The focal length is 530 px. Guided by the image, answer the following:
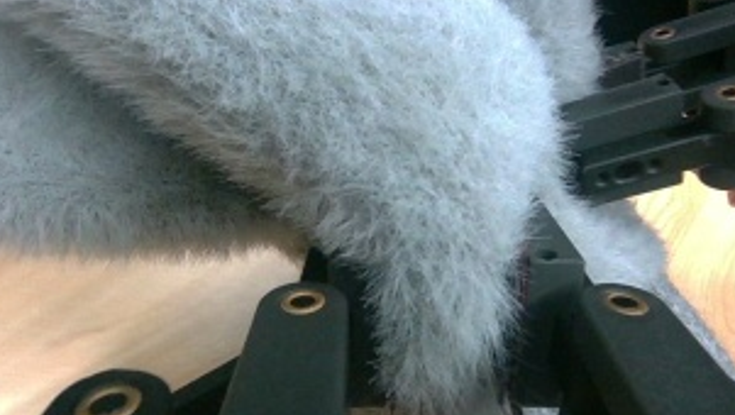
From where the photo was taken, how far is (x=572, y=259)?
0.08 metres

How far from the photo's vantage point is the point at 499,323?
7.8 cm

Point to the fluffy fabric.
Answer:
(355, 130)

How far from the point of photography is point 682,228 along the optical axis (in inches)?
13.00

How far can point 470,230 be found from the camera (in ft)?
0.28

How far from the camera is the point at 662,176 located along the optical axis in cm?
10.5

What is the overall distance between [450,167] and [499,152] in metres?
0.01

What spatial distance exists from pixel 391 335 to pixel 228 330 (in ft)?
0.52

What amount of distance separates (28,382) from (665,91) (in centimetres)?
21.7

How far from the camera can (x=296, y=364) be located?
0.06m

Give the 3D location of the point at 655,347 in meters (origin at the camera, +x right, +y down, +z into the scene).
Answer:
(0.033, 0.016, 0.060)

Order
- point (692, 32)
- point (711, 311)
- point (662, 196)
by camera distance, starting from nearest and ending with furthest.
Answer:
point (692, 32) < point (711, 311) < point (662, 196)

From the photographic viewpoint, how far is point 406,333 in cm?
7.6

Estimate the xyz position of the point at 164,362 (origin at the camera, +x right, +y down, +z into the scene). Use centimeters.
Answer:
(-7.8, 6.0, 20.6)

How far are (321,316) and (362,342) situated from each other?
1.3 centimetres

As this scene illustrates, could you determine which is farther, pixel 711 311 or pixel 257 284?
pixel 711 311

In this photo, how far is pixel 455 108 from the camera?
90 mm
